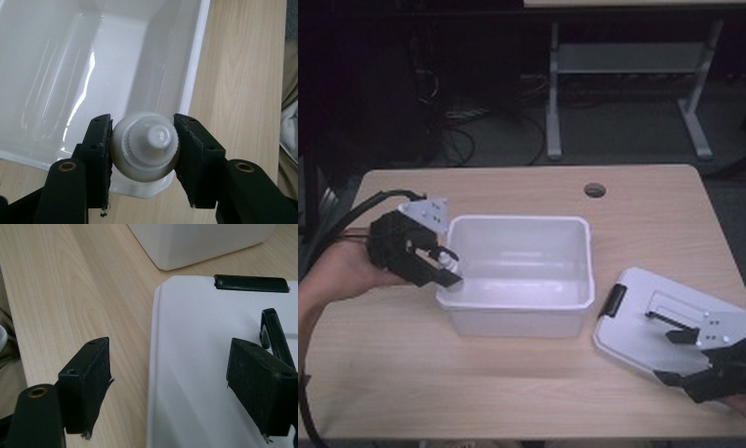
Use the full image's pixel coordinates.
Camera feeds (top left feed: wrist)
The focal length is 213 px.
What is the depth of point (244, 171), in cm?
6.7
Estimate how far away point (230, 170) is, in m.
0.07
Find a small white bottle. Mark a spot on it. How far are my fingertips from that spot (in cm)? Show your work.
Where the fingertips would meet: pixel (142, 131), depth ≈ 11.4 cm
Small white bottle: pixel (146, 149), depth ≈ 8.1 cm
Ahead = object depth - fingertip depth = 8.1 - 11.4 = -3.3 cm
Right of the fingertips ≈ -0.1 cm
Down from the fingertips ≈ 0.5 cm
Distance = sqrt(ahead^2 + right^2 + down^2) = sqrt((-3.3)^2 + (-0.1)^2 + 0.5^2) = 3.3 cm
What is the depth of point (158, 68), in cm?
30.3
